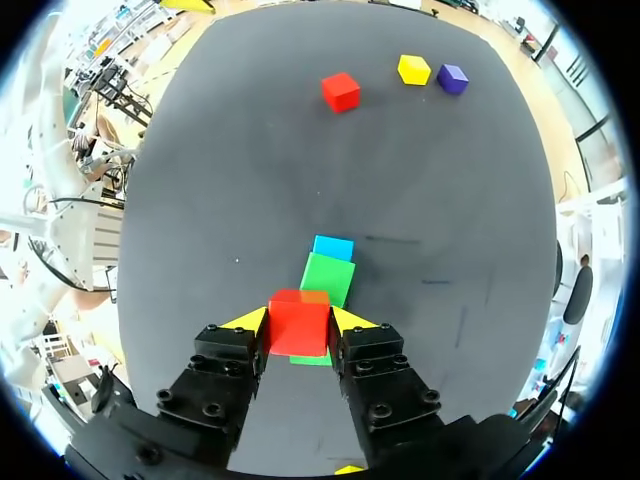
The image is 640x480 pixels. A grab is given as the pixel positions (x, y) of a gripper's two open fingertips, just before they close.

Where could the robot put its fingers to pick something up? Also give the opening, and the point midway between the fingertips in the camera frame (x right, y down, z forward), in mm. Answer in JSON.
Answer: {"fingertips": [[320, 105], [360, 90]], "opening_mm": 52, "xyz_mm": [38, -148, 195]}

